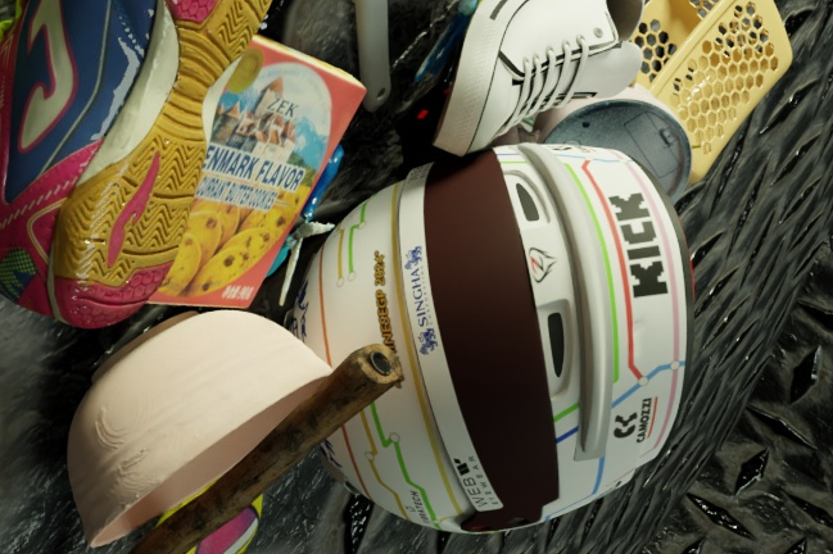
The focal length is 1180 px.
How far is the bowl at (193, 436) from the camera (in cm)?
63.5
